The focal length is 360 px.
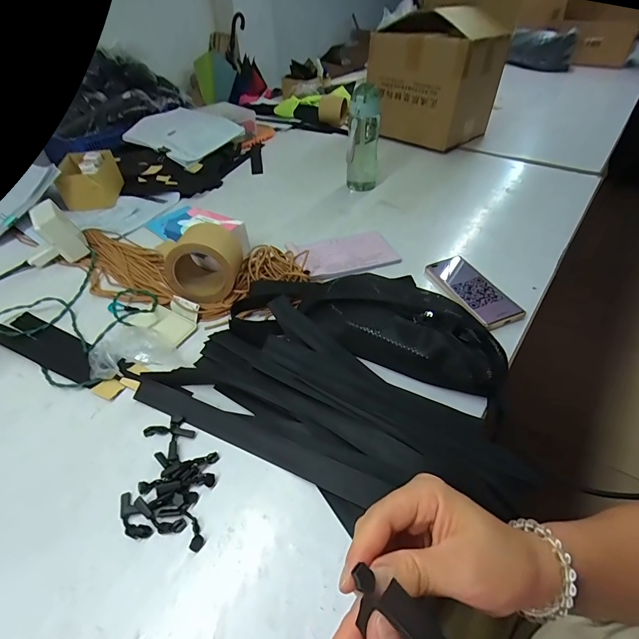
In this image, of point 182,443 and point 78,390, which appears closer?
point 182,443

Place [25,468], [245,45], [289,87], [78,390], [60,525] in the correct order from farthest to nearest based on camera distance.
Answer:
[245,45] → [289,87] → [78,390] → [25,468] → [60,525]

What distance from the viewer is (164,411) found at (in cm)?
44.7

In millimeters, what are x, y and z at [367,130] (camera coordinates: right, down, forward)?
(104, -406, 775)

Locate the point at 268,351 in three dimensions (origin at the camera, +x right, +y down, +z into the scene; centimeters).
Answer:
(-7.0, 4.4, 49.0)

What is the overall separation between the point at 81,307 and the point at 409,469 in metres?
0.553

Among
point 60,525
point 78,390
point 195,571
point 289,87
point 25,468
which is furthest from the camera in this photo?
point 289,87

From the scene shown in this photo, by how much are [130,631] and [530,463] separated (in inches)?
16.55

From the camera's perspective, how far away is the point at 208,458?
403 mm

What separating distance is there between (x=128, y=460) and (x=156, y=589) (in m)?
0.139

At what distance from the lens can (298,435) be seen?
407 mm

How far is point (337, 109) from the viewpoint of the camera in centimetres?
115.4

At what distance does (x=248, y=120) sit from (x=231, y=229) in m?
0.574

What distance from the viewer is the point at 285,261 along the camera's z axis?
623 millimetres

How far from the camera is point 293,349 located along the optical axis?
490 mm

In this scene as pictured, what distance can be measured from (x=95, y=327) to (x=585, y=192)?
114.1 cm

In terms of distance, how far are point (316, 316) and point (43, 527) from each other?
0.377 m

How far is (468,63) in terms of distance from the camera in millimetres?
784

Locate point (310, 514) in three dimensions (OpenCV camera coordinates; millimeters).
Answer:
(-9, 197, 364)

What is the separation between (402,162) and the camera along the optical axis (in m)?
1.017

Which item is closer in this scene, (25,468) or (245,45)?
(25,468)

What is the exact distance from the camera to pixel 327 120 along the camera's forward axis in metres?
1.214

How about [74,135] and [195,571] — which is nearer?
[195,571]
